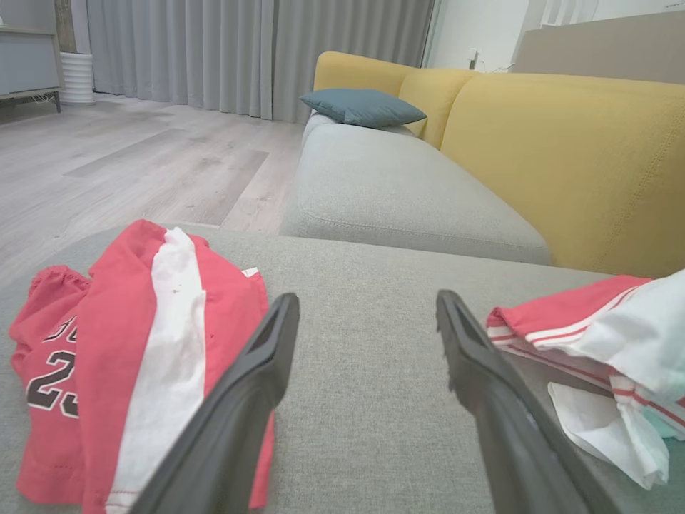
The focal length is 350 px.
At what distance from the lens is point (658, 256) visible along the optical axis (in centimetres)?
61.9

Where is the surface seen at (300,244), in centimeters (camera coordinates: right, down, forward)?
(-5.3, -1.6, 45.8)

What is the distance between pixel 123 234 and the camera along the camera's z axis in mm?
301

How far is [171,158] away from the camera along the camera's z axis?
190.3 centimetres

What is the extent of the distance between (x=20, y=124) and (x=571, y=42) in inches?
111.19

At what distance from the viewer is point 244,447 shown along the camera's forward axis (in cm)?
6.6

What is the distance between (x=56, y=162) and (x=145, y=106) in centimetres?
177.3

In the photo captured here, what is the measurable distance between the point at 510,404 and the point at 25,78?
302.3 centimetres

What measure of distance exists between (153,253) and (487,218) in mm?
618

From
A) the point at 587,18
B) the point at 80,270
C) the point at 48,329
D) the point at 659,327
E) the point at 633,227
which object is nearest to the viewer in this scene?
the point at 659,327

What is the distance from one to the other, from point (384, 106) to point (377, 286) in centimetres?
152.1

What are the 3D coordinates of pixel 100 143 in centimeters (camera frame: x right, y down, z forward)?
(-131.0, -61.7, 196.4)

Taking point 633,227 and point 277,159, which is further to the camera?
point 277,159

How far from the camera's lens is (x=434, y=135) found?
1693 millimetres

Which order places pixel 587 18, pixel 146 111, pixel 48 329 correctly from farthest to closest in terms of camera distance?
pixel 146 111 → pixel 587 18 → pixel 48 329

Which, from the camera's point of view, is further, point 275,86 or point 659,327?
point 275,86

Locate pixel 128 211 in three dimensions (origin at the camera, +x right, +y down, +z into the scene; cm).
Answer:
(-75.6, -16.0, 128.1)

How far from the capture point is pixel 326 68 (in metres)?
2.651

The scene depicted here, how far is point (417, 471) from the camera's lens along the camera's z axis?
0.198 m

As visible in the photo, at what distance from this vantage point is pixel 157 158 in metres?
1.884

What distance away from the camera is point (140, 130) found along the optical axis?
2.369m

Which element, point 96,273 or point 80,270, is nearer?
point 96,273

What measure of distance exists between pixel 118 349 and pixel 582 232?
0.785m
